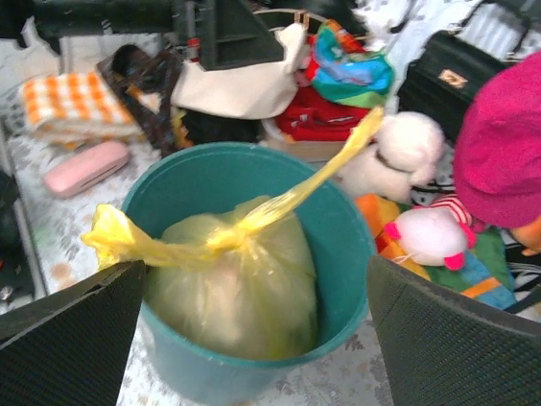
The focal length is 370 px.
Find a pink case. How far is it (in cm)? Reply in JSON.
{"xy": [73, 177], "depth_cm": 65.0}
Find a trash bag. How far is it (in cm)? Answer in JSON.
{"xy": [232, 274], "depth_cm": 32.3}
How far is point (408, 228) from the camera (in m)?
0.662
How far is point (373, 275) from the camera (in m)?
0.140
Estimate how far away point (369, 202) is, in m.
0.727
